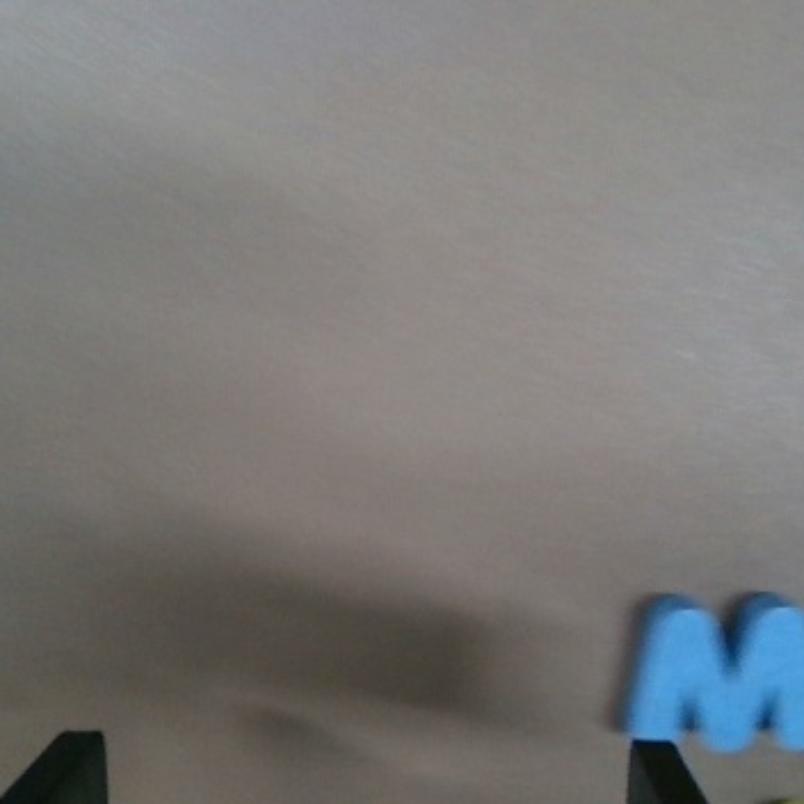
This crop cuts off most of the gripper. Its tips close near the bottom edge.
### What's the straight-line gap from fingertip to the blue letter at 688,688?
Approximately 7 cm.

